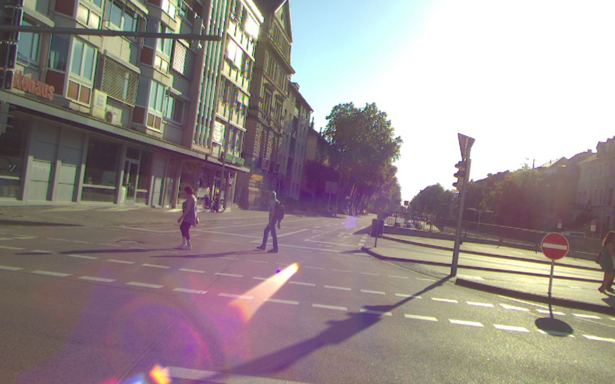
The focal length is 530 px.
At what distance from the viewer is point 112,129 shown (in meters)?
24.3

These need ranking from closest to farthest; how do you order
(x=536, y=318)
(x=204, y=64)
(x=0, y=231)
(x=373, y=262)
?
1. (x=536, y=318)
2. (x=0, y=231)
3. (x=373, y=262)
4. (x=204, y=64)

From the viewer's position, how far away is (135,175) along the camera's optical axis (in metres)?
33.1

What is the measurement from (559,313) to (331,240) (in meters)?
15.4

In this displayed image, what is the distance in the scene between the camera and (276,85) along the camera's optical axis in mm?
56558

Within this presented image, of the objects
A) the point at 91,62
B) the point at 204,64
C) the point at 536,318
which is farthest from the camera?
the point at 204,64

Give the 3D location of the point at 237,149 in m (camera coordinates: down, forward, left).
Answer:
(-3.37, 45.15, 5.74)

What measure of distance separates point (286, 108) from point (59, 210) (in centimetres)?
4955

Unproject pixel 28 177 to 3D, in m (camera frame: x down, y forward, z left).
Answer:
(-0.51, 21.21, 10.43)

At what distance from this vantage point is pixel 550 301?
35.7 feet

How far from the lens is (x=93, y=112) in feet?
75.0

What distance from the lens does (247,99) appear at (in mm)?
45881

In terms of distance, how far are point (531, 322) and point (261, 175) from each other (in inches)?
1875

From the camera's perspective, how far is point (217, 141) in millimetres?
39626

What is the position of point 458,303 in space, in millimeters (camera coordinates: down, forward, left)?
(2012, 9563, -2821)

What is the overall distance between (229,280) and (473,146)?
8.70 metres

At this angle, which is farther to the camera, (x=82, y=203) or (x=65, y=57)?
(x=82, y=203)

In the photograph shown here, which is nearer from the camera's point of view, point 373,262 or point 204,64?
point 373,262

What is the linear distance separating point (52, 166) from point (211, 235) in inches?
299

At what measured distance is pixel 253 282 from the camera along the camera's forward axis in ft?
31.1

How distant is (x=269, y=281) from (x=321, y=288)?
995 mm

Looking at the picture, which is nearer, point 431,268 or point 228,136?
point 431,268

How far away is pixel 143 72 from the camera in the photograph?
28380mm
